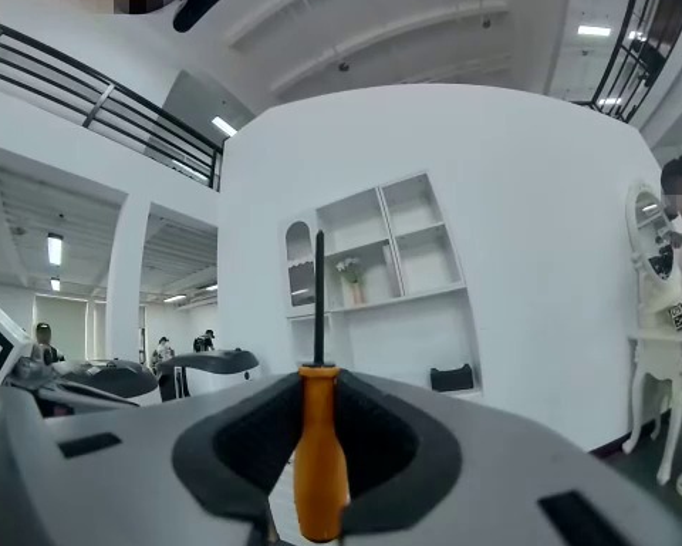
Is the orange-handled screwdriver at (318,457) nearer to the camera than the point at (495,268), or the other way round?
the orange-handled screwdriver at (318,457)
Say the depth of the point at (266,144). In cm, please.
about 194 cm
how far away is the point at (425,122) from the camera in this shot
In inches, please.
about 52 in
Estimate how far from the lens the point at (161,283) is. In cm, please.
about 409 cm
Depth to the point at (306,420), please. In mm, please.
about 98 mm
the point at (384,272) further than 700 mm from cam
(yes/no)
yes
